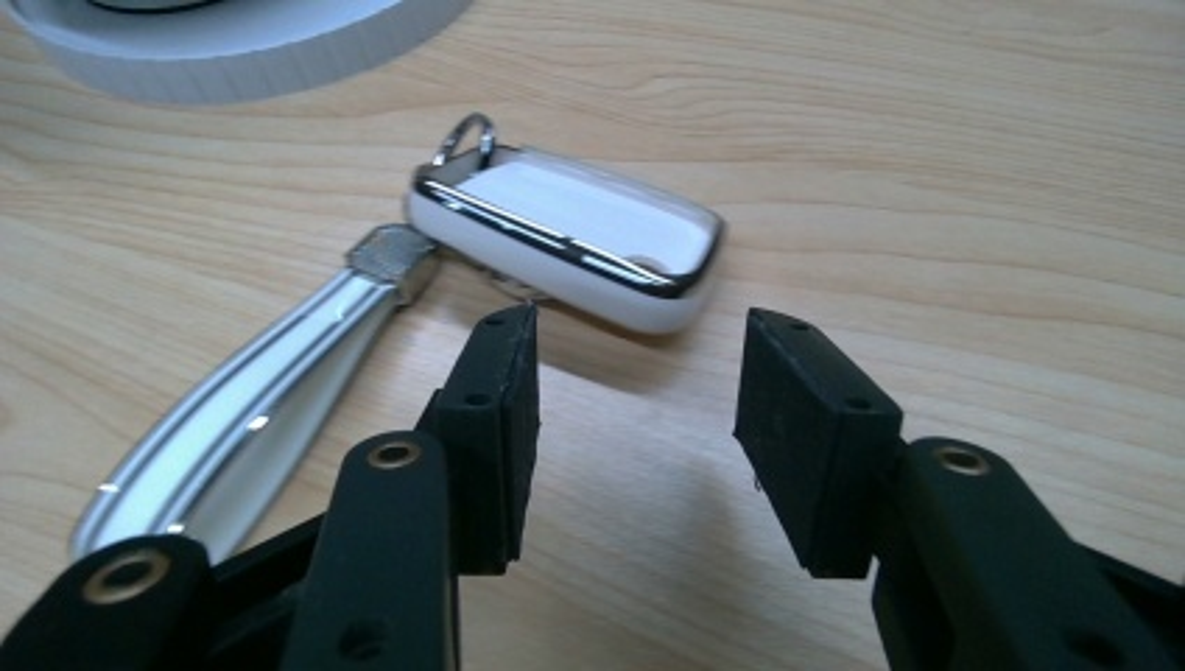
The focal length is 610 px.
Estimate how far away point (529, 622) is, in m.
0.109
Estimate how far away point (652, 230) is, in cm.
13.1
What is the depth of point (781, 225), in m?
0.157
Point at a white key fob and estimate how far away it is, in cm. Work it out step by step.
Location: (599, 239)
Edge pixels: (423, 165), (708, 286)
Size in pixels = sqrt((708 - 423)^2 + (286 - 165)^2) = 310 px
Actual size: about 6.8 cm
Distance from the camera = focal length * actual size / size in pixels = 610 * 6.8 / 310 = 13.4 cm
